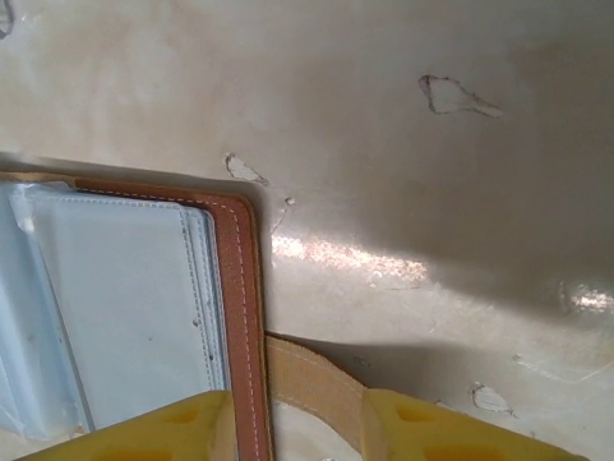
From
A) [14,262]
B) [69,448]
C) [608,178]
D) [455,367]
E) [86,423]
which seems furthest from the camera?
[86,423]

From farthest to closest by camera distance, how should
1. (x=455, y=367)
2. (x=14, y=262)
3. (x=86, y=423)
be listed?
(x=86, y=423), (x=14, y=262), (x=455, y=367)

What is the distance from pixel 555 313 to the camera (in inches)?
4.25

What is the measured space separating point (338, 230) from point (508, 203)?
1.50 inches

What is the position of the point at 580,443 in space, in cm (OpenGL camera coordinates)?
(6.3, -4.9, -11.7)

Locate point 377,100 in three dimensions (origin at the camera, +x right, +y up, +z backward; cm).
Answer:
(1.5, 2.7, -10.6)

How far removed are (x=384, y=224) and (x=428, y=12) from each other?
0.045 metres

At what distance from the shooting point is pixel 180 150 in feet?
0.424

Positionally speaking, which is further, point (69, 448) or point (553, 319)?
point (553, 319)

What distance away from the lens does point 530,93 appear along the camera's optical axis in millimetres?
94

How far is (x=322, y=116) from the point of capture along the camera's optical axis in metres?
0.111

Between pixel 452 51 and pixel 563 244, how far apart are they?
0.146ft

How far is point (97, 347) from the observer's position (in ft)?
0.507

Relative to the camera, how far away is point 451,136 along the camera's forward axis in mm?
102

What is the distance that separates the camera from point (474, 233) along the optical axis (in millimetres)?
108

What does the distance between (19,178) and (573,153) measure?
15.0cm

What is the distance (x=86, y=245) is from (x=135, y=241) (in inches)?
0.66

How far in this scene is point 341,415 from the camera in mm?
138

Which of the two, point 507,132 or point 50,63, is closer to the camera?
point 507,132

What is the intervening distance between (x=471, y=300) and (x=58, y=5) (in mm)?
127

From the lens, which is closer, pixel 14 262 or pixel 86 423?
pixel 14 262

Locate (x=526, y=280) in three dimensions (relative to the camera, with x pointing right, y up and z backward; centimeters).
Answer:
(4.7, -1.1, -10.8)

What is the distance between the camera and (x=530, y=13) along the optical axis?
3.52 inches
